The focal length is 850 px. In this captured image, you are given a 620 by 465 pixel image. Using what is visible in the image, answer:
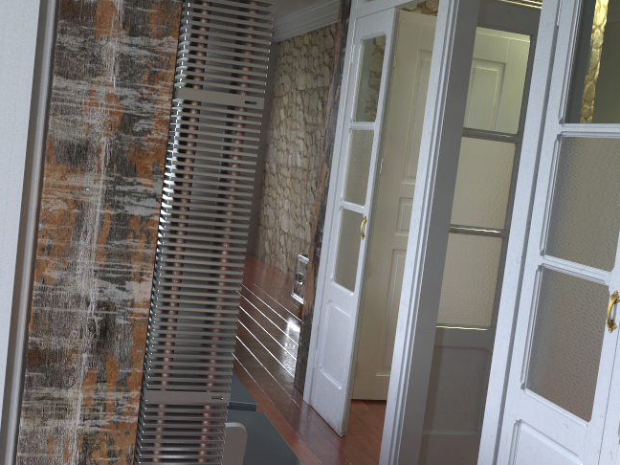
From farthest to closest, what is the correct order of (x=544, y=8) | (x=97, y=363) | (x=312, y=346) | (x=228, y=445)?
(x=312, y=346)
(x=544, y=8)
(x=228, y=445)
(x=97, y=363)

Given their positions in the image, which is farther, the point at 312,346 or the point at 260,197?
the point at 260,197

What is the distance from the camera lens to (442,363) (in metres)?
3.88

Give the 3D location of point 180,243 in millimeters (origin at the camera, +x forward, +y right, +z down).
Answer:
(1100, -169, 14)

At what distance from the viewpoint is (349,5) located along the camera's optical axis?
483 cm

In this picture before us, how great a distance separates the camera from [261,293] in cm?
829

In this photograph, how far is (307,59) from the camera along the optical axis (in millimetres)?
9652

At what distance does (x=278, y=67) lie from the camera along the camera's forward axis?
35.5ft

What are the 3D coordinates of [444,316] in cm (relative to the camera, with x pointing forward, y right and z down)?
(385, 61, 38)

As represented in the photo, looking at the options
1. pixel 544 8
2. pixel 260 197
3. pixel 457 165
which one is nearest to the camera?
pixel 544 8

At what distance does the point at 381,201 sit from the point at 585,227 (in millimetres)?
2344

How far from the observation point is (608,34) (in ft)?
8.51

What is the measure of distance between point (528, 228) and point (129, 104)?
2.05 m

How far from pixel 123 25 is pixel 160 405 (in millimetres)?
499

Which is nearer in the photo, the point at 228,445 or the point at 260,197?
the point at 228,445

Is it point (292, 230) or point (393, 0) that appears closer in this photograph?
point (393, 0)

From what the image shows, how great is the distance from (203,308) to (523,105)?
9.85ft

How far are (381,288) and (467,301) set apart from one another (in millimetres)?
1152

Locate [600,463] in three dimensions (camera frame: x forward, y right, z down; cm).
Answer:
(244, 82, 66)

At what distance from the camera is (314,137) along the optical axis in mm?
9192

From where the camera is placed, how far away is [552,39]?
2.82 metres

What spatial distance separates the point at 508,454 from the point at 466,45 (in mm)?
1694

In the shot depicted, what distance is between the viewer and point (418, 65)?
16.0 ft
